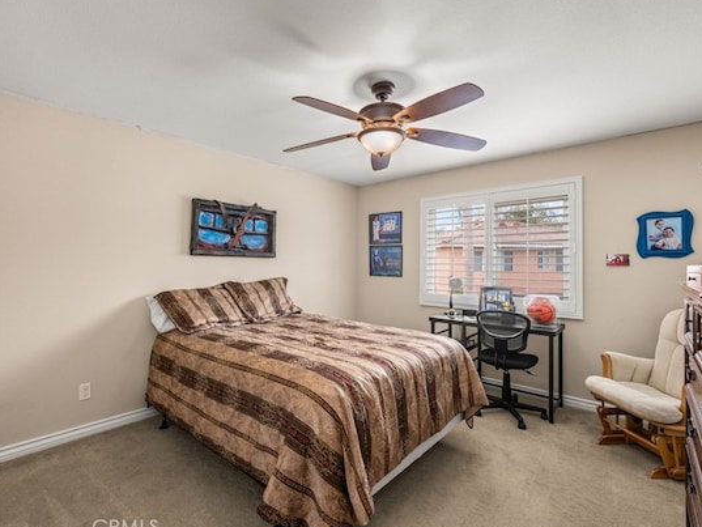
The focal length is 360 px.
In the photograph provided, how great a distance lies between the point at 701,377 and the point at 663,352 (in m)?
2.11

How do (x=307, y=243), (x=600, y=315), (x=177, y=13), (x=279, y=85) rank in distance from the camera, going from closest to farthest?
1. (x=177, y=13)
2. (x=279, y=85)
3. (x=600, y=315)
4. (x=307, y=243)

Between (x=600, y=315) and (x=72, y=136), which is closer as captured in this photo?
(x=72, y=136)

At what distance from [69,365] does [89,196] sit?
1290mm

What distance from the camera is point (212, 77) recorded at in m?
2.18

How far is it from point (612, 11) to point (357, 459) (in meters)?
2.31

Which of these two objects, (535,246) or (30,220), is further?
(535,246)

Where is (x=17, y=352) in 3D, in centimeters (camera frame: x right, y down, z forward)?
(-230, 61, 235)

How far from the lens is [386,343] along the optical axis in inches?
99.3

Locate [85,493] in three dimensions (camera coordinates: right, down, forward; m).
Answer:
(-1.52, 1.31, 1.97)

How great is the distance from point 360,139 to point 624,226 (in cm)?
256

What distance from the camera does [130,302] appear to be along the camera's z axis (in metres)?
2.91

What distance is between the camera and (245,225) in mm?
3727

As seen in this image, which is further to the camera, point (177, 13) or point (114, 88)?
point (114, 88)

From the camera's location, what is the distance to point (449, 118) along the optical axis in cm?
280

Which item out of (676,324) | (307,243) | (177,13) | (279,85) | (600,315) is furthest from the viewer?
(307,243)

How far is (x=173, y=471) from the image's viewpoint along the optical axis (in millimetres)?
2215

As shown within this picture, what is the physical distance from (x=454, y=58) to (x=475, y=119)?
92cm

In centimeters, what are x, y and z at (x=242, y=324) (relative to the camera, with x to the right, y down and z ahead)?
(-97, 55, 315)

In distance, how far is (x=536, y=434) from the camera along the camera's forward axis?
286 centimetres

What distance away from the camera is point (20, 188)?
2.35 m

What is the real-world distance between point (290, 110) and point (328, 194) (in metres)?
2.13

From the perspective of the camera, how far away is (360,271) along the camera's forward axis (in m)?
5.18
